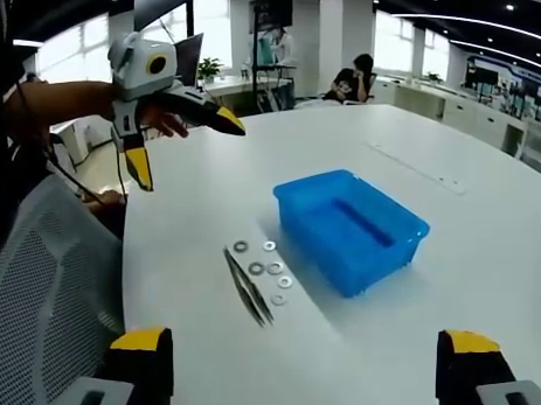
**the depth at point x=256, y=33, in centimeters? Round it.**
About 168 cm.

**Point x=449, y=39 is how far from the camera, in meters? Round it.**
About 4.01 m.

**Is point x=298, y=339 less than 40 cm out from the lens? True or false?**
True.

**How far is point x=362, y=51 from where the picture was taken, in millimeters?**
About 3764 mm.

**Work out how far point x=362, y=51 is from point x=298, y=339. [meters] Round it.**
About 4.91 m.

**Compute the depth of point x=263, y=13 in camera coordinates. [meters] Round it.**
About 1.60 m.

